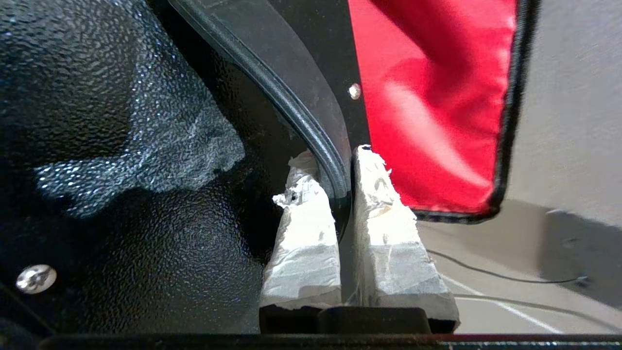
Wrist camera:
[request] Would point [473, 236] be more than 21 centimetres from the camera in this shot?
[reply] Yes.
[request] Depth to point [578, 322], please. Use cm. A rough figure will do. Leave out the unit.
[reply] 43
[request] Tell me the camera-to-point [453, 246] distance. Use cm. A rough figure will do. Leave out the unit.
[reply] 48
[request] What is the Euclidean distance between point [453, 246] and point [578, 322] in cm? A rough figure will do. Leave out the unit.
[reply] 19
